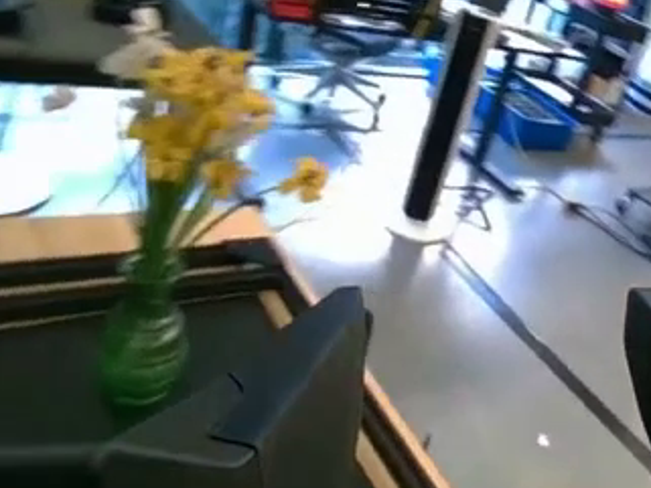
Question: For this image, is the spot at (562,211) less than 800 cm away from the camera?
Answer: Yes.

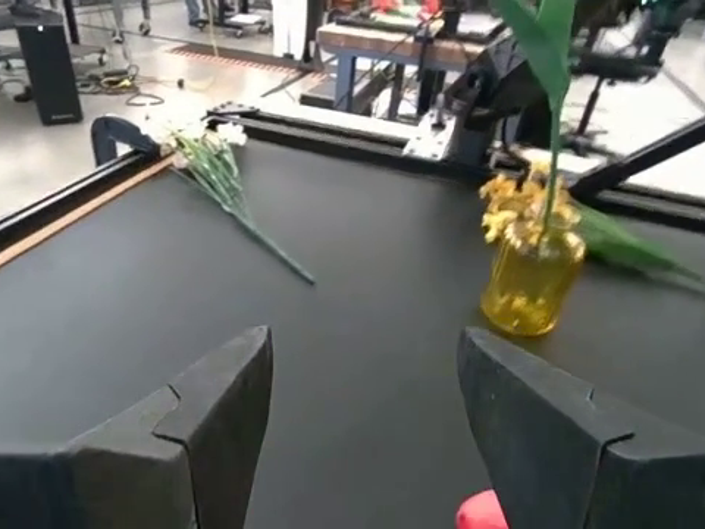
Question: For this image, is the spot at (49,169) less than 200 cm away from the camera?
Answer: No.

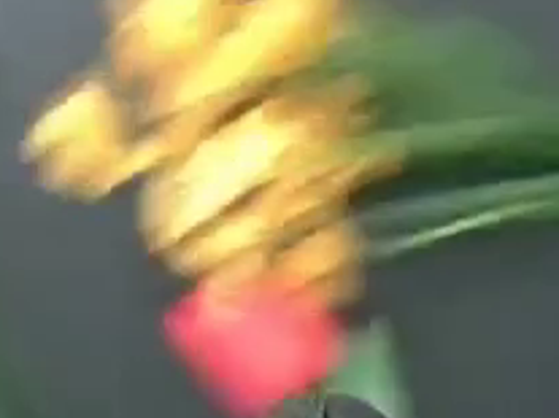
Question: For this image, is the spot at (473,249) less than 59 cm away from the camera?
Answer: Yes.

